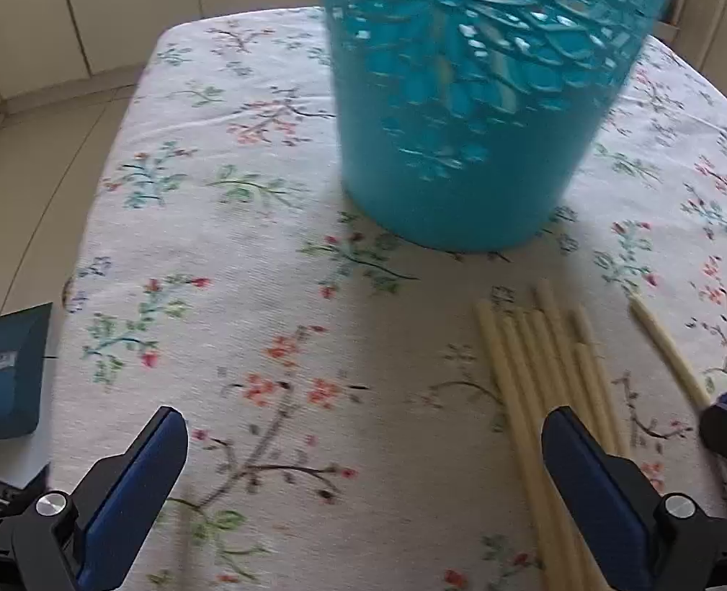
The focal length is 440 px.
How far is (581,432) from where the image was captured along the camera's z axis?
3.61 inches

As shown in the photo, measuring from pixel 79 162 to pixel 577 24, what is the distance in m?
1.08

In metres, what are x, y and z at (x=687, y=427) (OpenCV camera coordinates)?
(0.117, 0.048, 0.124)

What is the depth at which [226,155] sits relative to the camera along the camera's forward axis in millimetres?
196

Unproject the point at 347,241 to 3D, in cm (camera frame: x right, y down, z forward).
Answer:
(-0.6, -2.1, 17.1)

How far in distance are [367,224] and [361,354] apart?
5.9 centimetres

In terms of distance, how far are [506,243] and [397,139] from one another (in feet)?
0.20

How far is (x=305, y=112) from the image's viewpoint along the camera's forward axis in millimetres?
219

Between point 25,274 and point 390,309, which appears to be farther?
point 25,274

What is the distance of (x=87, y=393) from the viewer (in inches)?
4.97

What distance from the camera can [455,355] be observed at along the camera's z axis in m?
0.14

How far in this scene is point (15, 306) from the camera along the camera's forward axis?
0.64 m

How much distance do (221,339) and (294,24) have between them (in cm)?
26.3

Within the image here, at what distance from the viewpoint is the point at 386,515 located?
112 mm

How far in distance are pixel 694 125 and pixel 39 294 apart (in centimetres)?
94.3

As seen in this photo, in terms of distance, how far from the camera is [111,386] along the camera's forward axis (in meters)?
0.13

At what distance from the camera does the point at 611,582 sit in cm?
6.5

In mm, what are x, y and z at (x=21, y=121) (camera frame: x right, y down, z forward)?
(-1045, -526, 979)

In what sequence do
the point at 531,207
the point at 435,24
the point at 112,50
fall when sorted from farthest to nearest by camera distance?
1. the point at 112,50
2. the point at 531,207
3. the point at 435,24

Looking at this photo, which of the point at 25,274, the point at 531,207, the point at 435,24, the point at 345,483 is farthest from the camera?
the point at 25,274

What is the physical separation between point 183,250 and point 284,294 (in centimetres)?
4.6

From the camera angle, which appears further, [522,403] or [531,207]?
[531,207]

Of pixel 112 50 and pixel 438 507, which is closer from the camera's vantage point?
pixel 438 507
